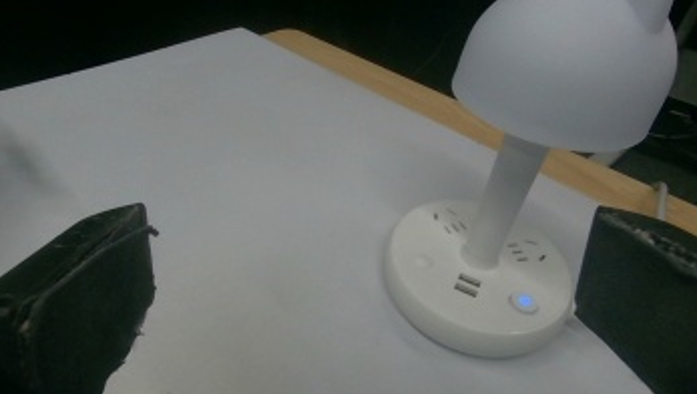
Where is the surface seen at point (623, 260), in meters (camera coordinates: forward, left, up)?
(0.080, -0.048, -0.011)

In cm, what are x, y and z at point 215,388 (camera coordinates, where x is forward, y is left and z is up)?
(23.5, 7.3, -10.6)

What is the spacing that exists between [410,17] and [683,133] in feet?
4.422

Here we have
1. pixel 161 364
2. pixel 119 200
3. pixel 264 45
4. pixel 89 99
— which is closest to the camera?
pixel 161 364

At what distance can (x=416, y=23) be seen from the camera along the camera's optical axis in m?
1.669

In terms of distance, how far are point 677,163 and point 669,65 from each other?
2.090 m

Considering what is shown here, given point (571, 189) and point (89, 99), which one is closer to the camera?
point (571, 189)

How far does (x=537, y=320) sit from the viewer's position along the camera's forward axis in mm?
257

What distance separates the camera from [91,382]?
6.5cm

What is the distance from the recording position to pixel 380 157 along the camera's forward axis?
1.372 ft

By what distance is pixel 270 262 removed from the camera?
0.308 metres

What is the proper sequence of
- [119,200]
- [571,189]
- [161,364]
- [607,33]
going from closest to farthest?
[607,33], [161,364], [119,200], [571,189]

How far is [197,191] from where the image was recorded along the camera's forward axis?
13.99 inches

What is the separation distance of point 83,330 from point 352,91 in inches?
18.75

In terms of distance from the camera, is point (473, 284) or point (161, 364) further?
point (473, 284)

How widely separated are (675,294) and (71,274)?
0.092 m

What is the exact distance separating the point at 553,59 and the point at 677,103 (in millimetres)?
2018

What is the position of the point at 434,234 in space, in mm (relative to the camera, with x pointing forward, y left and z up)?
(303, -58, -25)

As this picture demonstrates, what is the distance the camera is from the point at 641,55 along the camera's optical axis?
177 millimetres

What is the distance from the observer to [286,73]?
53.7 cm

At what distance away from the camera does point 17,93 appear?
1.455 ft

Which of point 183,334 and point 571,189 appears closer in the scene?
point 183,334

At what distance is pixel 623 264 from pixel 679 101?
2062 millimetres
